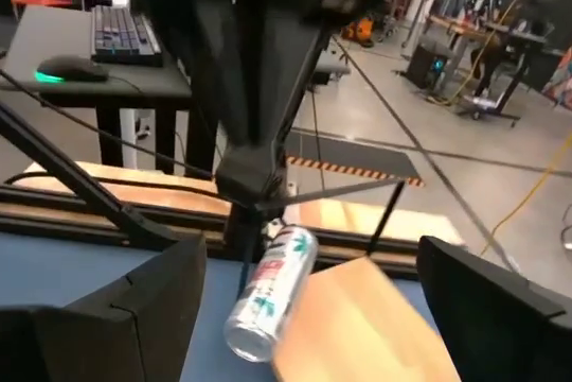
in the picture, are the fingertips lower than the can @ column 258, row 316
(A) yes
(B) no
B
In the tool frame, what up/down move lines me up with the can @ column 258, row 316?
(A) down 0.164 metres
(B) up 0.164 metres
A
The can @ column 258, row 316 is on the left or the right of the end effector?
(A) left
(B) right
A
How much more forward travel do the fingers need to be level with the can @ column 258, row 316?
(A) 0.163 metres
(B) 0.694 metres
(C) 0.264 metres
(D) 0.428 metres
A
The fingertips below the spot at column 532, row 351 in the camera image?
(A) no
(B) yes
A
